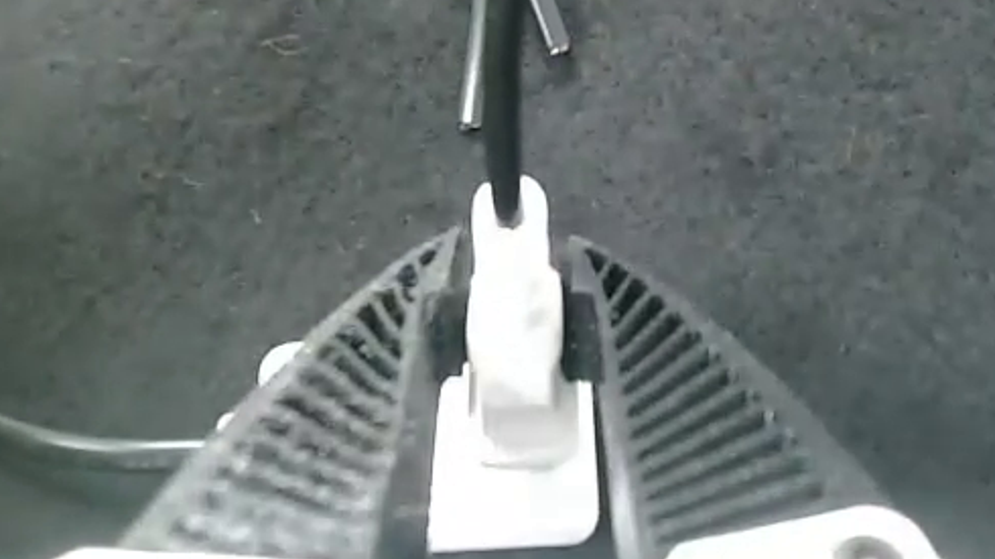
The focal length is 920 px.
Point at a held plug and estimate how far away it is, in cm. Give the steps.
Position in the image: (508, 332)
Endpoints: (467, 328), (564, 320)
Apparent size = √((564 - 467)² + (328 - 320)²) = 97 px
True size ≈ 1.3 cm
Distance = focal length × true size / apparent size = 920 × 1.3 / 97 = 12.3 cm
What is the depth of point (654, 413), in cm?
9.6
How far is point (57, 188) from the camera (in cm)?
16.7
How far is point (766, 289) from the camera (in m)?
0.154
